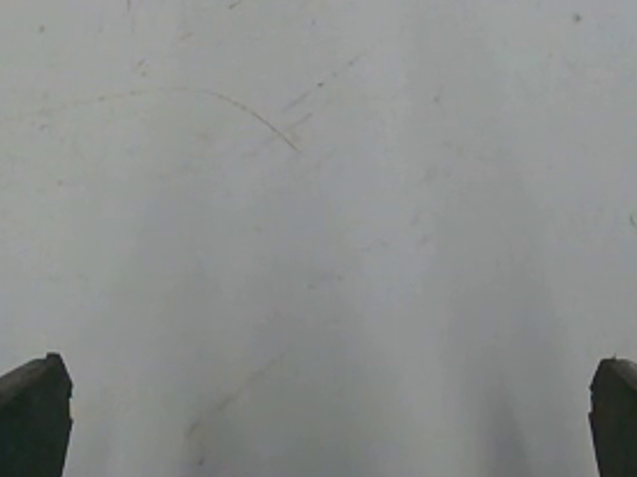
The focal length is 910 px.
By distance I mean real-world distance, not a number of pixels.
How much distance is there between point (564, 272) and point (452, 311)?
30 millimetres

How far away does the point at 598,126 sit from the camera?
0.243 m

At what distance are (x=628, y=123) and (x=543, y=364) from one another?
0.244ft

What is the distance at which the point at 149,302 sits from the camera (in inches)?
9.07

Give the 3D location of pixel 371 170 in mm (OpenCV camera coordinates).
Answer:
(14, -18, 243)

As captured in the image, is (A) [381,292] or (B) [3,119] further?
(B) [3,119]

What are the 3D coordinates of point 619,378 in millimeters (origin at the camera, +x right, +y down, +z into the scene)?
(45, 21, 134)

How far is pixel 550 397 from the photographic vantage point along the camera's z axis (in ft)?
0.682

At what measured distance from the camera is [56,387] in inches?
5.84

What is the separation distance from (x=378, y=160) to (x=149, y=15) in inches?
3.49

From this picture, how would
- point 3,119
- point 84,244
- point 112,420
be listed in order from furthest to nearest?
1. point 3,119
2. point 84,244
3. point 112,420

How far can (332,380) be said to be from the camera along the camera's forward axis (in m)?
0.215

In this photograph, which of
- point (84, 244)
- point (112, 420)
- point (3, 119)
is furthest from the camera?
point (3, 119)

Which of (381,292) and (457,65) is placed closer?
(381,292)

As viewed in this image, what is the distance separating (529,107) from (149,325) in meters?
0.117

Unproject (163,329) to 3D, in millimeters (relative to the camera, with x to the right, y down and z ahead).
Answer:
(-39, 23, 226)

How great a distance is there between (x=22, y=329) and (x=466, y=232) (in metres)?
0.116

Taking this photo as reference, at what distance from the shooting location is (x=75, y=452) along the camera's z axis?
21.3 centimetres

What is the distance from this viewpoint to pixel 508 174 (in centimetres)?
23.9

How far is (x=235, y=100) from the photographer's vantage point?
0.849ft

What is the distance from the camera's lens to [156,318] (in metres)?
0.228

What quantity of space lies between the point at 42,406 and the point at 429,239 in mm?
119

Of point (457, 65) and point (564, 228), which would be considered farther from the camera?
point (457, 65)
